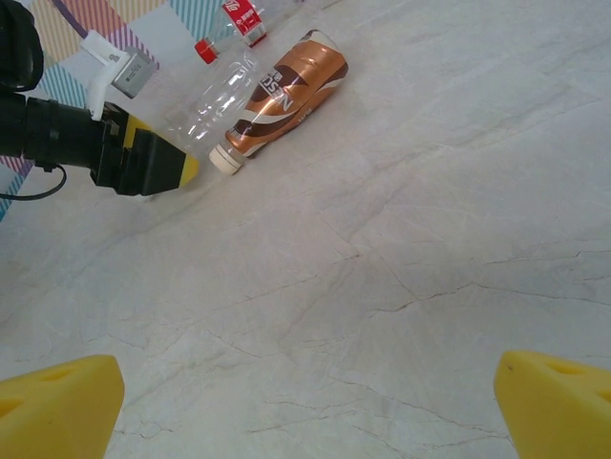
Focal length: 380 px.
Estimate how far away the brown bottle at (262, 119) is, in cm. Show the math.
Real size: about 16.8 cm
Endpoints: (216, 166), (336, 46)
Size in the image = sqrt((336 - 216)^2 + (166 - 46)^2) = 170 px
Depth = focal length * real size / size in the image = 380 * 16.8 / 170 = 37.6 cm
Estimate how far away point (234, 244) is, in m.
0.351
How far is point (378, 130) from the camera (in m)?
0.342
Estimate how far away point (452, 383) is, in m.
0.216
